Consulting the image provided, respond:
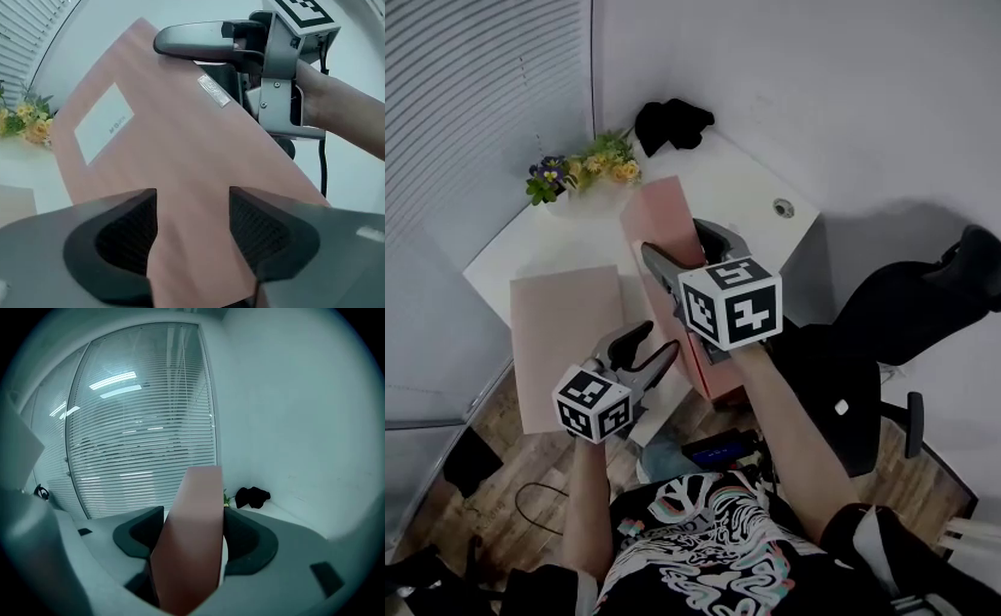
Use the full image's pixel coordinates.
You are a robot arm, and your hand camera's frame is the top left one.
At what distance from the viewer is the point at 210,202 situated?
128 mm

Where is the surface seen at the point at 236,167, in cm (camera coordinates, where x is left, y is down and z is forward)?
(-3.3, 1.1, 11.8)

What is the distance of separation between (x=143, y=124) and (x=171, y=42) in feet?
0.263

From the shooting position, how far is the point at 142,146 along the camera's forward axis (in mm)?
142

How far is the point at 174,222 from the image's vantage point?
136mm

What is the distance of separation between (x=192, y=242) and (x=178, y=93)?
0.420 feet

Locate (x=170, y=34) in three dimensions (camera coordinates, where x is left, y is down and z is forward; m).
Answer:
(0.021, -0.105, 0.110)

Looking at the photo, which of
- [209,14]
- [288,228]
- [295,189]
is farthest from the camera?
[209,14]

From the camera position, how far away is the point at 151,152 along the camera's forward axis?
140mm

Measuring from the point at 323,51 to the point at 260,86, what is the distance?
0.094m

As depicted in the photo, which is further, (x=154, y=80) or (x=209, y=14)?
(x=209, y=14)

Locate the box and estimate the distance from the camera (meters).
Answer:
(168, 149), 0.134 meters

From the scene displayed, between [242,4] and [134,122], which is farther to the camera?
[242,4]

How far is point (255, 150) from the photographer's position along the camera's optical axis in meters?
0.113

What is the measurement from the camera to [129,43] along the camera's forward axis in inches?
5.71

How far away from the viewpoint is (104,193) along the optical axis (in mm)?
159

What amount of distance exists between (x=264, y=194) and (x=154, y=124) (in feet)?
0.345

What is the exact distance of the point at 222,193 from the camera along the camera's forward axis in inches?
4.90
